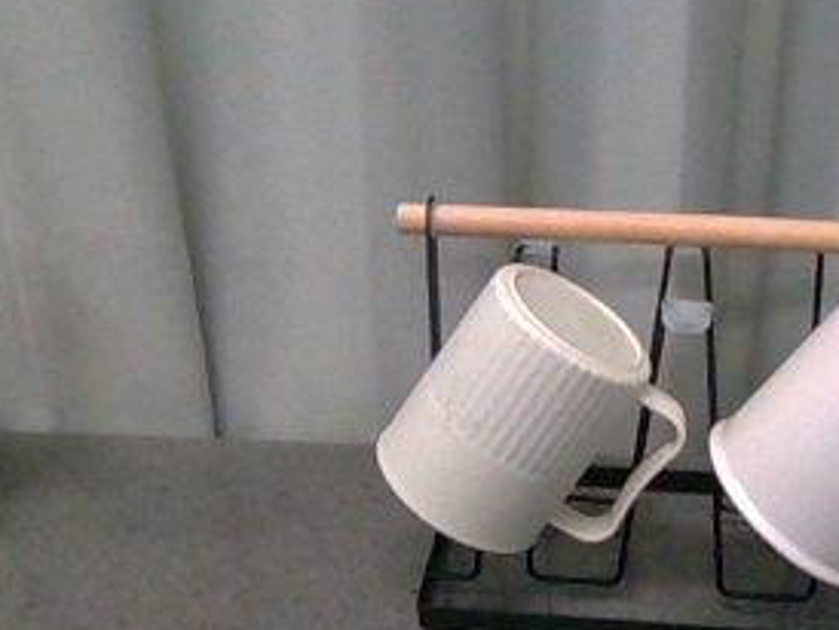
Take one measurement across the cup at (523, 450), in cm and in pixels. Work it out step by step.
True size: about 11.5 cm
Endpoints: (459, 542), (618, 317)
Size in pixels = sqrt((618 - 459)^2 + (542 - 317)^2) = 276 px
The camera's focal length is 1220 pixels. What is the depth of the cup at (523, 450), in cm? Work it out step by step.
Depth = focal length * true size / size in pixels = 1220 * 11.5 / 276 = 50.8 cm
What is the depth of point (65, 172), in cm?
61.8
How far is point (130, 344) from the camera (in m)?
0.69
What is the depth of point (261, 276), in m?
0.67
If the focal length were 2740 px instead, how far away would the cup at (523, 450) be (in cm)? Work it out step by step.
Depth = focal length * true size / size in pixels = 2740 * 11.5 / 276 = 114.2 cm
